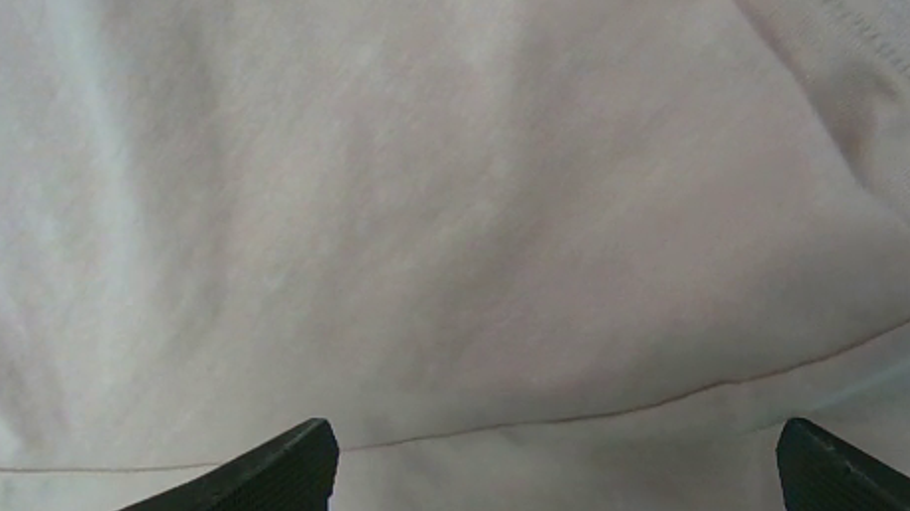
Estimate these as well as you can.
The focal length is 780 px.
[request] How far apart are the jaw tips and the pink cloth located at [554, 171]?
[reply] 51 mm
